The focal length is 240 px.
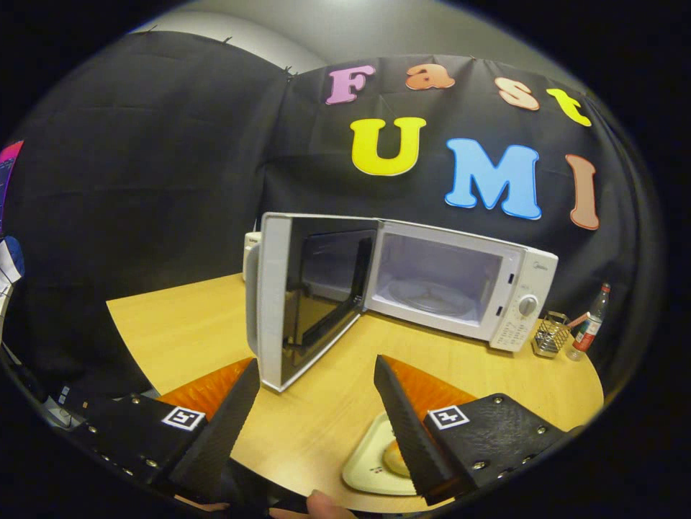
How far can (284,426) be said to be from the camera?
0.18m

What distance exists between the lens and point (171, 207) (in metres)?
0.69

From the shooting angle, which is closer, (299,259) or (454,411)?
(454,411)

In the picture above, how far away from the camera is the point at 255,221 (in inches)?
41.71

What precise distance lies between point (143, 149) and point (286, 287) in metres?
0.87

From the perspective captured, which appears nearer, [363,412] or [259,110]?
[363,412]

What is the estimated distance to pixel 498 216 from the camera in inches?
25.38

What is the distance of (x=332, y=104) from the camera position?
2.891 feet

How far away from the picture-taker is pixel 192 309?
376 millimetres

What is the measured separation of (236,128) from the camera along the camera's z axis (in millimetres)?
817

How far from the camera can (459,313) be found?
0.46m

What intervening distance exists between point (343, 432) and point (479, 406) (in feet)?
0.65

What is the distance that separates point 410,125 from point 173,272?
1.14 m

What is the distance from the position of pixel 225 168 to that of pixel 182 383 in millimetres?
956

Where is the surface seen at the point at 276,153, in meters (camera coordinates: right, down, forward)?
(-0.316, -0.595, 1.000)

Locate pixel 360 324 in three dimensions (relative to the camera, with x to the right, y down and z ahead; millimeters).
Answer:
(33, 147, 450)

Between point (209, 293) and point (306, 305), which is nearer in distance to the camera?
point (306, 305)
